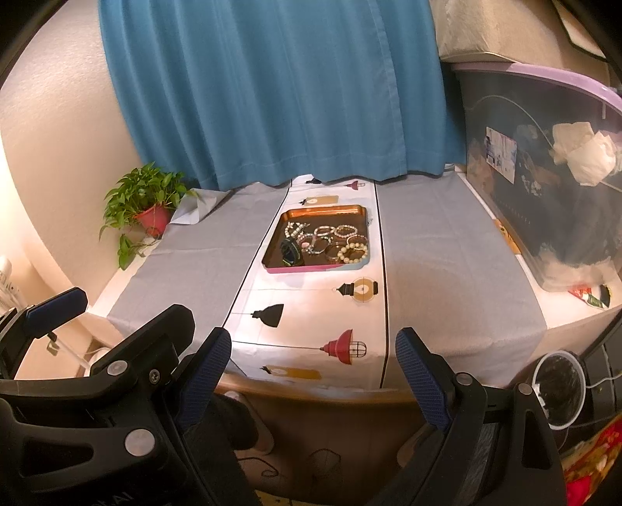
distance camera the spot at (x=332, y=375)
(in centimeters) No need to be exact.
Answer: 43cm
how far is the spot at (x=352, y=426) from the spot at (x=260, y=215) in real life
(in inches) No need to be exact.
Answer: 32in
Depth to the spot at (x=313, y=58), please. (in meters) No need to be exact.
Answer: 0.53m
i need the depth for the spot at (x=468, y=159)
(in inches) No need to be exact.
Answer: 26in
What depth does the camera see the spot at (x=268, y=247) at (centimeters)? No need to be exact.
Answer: 62cm
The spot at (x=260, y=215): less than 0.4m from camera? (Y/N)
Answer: N
